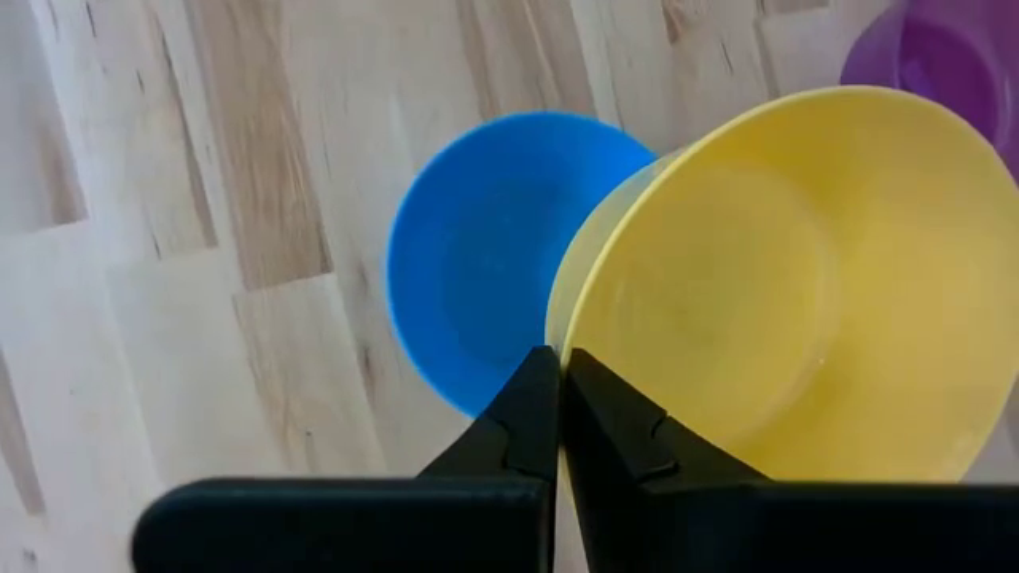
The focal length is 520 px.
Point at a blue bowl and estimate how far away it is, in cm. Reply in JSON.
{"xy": [472, 263], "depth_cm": 22.9}
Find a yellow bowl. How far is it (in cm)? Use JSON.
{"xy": [765, 303], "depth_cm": 15.4}
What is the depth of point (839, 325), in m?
0.155
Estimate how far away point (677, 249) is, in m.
0.142
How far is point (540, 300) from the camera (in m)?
0.234
